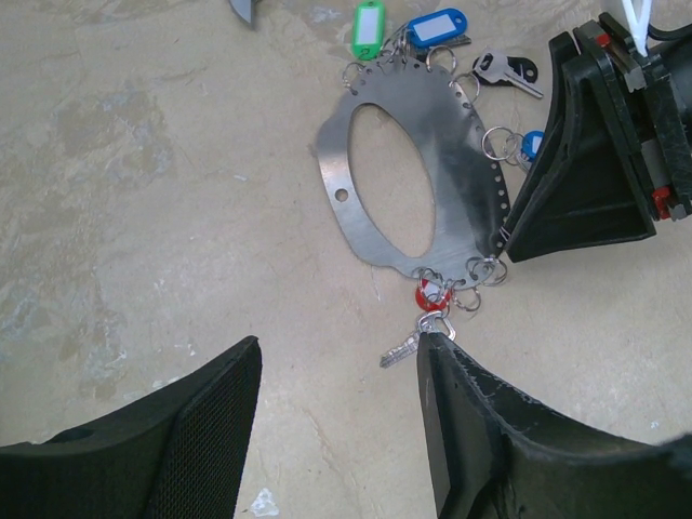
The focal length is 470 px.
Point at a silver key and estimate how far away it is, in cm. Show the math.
Location: (492, 67)
Edges: (480, 57), (542, 96)
Size in the image = √((542 - 480)² + (96 - 57)²) = 73 px
Actual size ≈ 5.3 cm
Distance = focal length × actual size / size in the image = 470 × 5.3 / 73 = 34.1 cm
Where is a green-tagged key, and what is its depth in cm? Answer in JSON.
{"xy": [364, 45], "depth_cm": 33.7}
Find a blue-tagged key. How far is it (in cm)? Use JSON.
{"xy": [438, 26], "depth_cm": 33.7}
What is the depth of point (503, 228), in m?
0.31
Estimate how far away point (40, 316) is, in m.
0.31
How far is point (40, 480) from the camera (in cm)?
4.6
